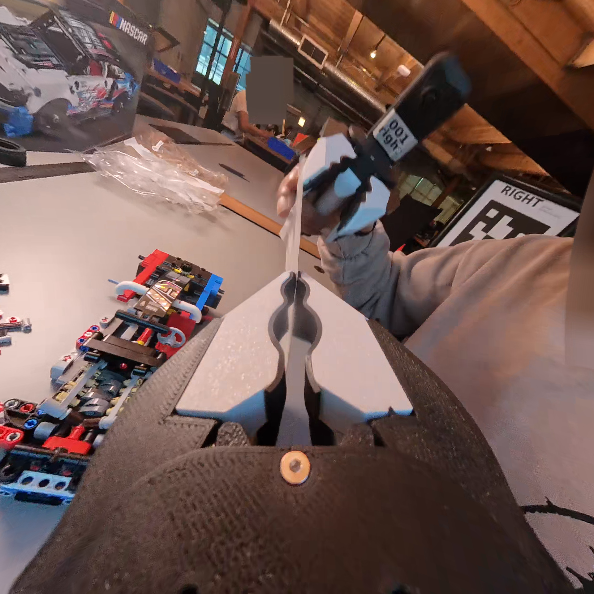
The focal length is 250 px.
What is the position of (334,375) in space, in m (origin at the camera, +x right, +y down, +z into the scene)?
(0.011, 0.023, 0.074)

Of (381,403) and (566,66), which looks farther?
(566,66)

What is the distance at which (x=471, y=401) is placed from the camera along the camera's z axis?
0.838 feet

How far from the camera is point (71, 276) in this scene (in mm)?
277

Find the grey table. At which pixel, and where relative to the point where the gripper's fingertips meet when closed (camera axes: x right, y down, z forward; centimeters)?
(80, 225), offset (-30.1, -8.6, 19.4)

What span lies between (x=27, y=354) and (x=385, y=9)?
471.8 cm

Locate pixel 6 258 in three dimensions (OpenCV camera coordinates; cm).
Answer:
(-29.7, -3.9, 25.4)

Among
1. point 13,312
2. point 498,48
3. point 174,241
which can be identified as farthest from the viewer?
point 498,48

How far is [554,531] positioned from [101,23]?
0.840 metres

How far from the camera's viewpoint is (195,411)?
0.064 metres

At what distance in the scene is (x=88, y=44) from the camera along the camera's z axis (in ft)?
1.360

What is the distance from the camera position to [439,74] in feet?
0.659

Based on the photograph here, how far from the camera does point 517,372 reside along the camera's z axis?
9.46 inches

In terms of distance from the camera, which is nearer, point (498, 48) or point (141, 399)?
point (141, 399)

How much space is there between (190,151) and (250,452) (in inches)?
40.46

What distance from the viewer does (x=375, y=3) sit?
118.98 inches

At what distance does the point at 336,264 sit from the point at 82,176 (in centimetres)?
47.7

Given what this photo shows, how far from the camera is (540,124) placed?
3.369 meters
